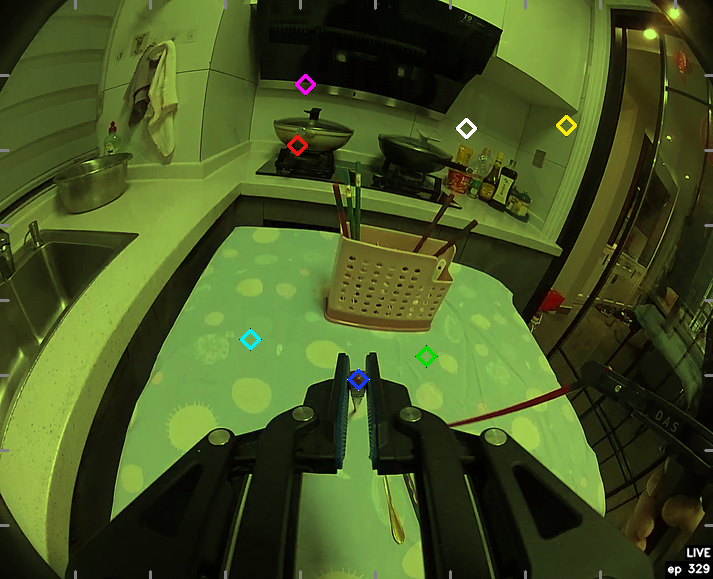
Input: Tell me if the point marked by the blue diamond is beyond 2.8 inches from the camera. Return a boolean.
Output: True
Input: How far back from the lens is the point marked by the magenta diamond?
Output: 37.9 inches
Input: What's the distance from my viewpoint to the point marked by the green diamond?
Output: 16.1 inches
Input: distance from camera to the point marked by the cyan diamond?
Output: 14.1 inches
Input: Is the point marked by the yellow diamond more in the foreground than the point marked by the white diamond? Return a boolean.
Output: True
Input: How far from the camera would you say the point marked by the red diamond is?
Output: 35.0 inches
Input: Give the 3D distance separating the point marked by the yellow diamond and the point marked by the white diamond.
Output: 21.7 inches
